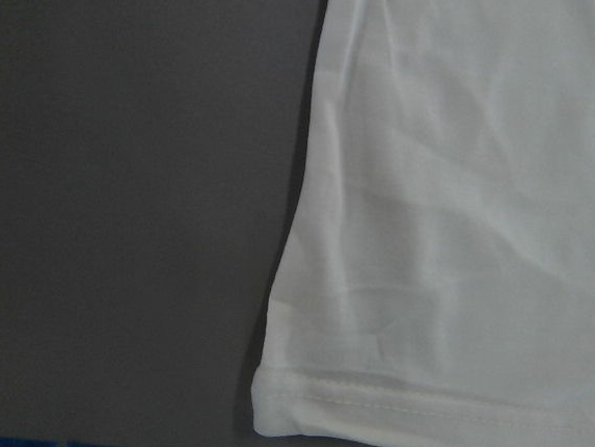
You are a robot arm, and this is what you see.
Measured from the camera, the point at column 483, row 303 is 17.3 centimeters away.
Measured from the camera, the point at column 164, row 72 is 15.1 centimeters away.
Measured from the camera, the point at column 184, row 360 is 16.4 centimeters away.
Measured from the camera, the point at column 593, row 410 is 18.7 centimeters away.
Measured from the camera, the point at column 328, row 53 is 15.6 centimeters away.
